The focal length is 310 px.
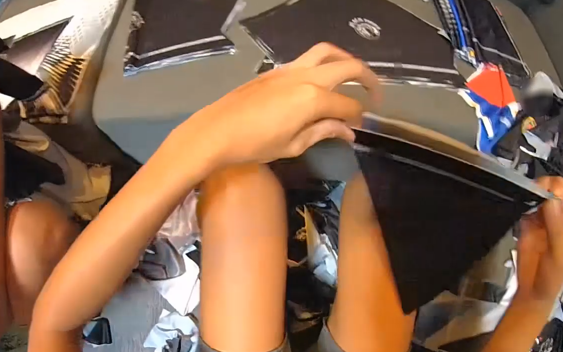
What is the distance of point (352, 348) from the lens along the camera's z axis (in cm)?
33.1

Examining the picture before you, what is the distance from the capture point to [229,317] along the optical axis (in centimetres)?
31.1

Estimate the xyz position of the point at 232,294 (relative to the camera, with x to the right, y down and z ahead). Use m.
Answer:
(-0.053, 0.129, 0.313)

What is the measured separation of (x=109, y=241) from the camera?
20.7 centimetres

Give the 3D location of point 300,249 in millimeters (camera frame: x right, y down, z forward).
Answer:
(47, 180, 743)

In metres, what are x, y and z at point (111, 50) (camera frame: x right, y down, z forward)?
(-0.330, -0.266, 0.510)

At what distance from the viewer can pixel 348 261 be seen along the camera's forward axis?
35.3 centimetres

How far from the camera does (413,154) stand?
0.792 feet

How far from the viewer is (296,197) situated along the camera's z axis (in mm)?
737

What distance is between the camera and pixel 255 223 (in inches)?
12.47

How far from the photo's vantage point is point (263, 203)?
0.324 meters

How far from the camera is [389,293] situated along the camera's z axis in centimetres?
31.7
